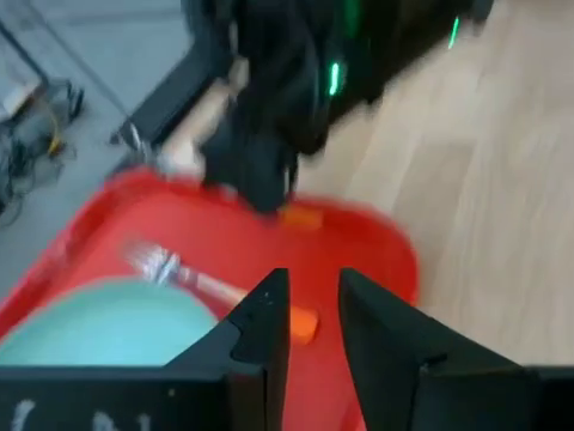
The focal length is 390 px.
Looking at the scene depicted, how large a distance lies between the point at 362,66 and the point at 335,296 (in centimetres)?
16.7

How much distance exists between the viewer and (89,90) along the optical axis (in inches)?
111.91

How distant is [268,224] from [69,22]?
4.62 meters

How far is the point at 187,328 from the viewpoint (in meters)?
0.30

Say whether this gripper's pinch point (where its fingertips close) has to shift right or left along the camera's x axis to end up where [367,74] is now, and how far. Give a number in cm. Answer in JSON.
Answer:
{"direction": "right", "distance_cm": 3.5}

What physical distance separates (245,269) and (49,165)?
2.47 metres

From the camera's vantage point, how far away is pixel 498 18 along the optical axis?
1.486 ft

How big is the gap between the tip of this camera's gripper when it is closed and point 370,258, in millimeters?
205

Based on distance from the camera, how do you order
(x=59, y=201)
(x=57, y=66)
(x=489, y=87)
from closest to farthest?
(x=489, y=87) → (x=59, y=201) → (x=57, y=66)

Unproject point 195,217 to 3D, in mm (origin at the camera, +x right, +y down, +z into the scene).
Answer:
(-93, 2, 392)

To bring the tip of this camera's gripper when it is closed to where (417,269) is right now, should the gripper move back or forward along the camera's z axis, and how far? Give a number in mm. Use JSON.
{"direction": "forward", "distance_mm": 157}

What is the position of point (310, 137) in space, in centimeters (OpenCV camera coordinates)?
(1.4, -4.6, 23.2)

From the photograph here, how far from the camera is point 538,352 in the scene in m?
0.24

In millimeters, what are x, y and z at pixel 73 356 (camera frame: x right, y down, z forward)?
(-178, 117, 315)

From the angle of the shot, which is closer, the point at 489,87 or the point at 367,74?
the point at 367,74

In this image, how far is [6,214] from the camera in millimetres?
2142

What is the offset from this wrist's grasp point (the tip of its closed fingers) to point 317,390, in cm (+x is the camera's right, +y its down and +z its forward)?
(1.2, 9.6, 14.7)

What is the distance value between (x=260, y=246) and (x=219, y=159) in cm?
17.2

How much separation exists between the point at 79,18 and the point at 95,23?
339 millimetres

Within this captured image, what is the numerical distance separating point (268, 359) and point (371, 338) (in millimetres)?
27

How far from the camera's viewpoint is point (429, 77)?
424 millimetres

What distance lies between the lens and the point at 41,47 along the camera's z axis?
3.39m

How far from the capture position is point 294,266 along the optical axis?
32.2 centimetres

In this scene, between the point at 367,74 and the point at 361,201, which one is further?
the point at 361,201

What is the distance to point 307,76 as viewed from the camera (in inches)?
8.20

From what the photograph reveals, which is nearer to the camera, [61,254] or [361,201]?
[361,201]

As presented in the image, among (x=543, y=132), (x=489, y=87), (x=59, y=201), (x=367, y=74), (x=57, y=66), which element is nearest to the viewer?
(x=367, y=74)
